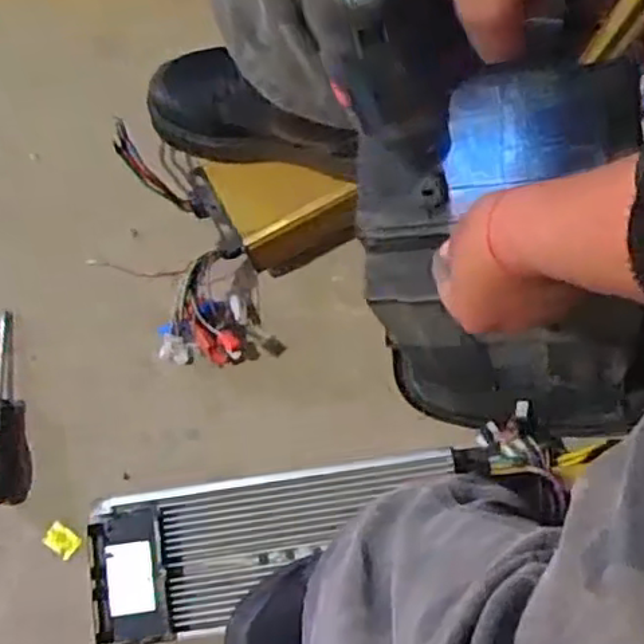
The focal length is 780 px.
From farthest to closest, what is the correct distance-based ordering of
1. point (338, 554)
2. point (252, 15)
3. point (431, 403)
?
point (431, 403) > point (252, 15) > point (338, 554)

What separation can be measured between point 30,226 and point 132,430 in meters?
0.253

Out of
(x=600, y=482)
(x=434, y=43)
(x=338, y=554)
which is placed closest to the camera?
(x=600, y=482)

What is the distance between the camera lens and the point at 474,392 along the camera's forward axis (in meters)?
0.770

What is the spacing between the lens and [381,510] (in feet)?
1.836

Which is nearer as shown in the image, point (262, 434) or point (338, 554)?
point (338, 554)

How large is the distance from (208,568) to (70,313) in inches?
11.87

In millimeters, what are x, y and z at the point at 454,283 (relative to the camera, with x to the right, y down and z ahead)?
(76, -22, 446)

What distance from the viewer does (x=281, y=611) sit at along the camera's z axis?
1.995 feet

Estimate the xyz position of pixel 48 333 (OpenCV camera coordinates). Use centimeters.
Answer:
(-27.5, 1.2, 79.9)

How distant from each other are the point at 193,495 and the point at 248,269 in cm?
25.0

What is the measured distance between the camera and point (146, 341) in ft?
2.664

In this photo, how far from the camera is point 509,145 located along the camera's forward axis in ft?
1.688

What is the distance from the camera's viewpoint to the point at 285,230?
0.771m

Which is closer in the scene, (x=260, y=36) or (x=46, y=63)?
(x=260, y=36)

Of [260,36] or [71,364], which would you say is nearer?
[260,36]

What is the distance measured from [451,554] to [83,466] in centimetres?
49.2

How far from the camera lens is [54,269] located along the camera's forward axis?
832mm

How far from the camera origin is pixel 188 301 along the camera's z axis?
782 mm

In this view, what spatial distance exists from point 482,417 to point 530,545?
475 millimetres

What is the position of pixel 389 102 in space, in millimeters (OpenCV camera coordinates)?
(32, -103, 370)

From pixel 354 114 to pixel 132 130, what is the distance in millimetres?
533

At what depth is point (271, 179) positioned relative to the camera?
777 millimetres
